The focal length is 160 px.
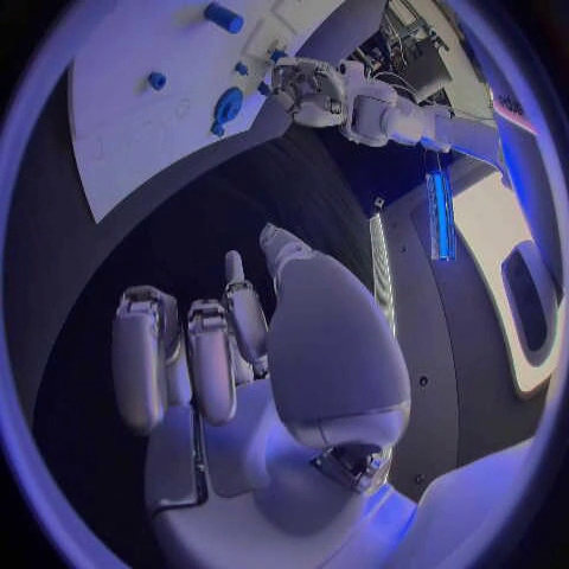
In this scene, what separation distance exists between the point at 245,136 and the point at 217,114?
237 millimetres

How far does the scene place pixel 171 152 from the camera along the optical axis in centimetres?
18.7

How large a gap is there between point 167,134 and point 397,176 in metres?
3.52

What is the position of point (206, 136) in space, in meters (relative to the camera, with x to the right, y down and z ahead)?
(-0.140, -0.228, 0.239)

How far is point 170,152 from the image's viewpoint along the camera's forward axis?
0.18m

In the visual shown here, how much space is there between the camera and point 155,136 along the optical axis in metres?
0.14

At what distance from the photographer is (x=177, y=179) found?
271 mm

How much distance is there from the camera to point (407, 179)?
2220mm

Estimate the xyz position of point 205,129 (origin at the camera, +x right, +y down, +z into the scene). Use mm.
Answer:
(-134, -225, 220)

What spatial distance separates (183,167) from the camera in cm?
26.4

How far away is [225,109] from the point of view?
20.4 cm

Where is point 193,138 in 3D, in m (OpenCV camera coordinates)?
(-0.149, -0.204, 0.210)

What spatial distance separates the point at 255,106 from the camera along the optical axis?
28.8 cm

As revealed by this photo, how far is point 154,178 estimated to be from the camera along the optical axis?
0.673 feet
